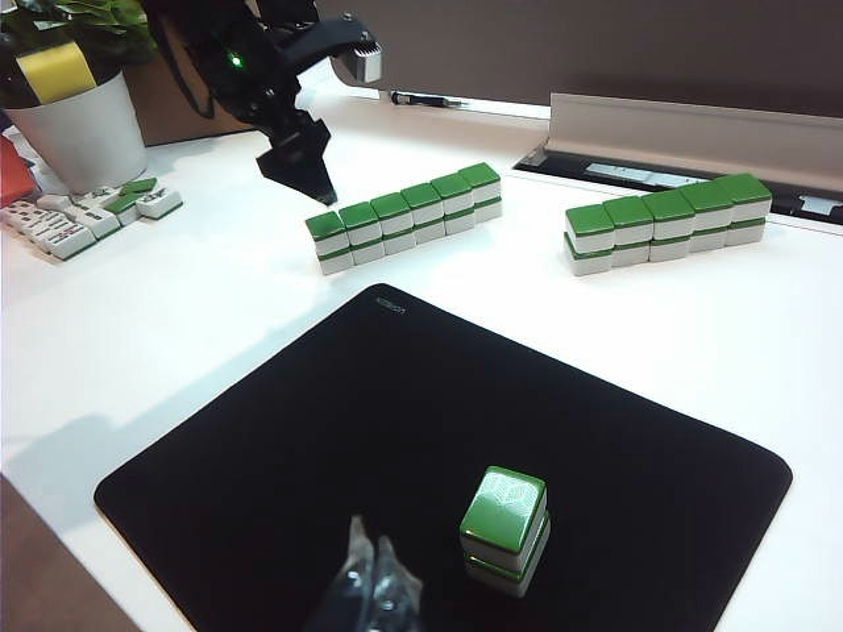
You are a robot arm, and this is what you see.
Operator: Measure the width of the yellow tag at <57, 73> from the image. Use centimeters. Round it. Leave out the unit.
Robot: 7
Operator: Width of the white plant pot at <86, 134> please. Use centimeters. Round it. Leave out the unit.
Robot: 13
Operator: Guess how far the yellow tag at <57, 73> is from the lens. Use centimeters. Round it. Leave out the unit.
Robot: 72
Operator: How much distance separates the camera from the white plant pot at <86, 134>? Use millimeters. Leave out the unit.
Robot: 772
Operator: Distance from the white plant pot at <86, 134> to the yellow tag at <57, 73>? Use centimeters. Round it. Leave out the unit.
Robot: 8
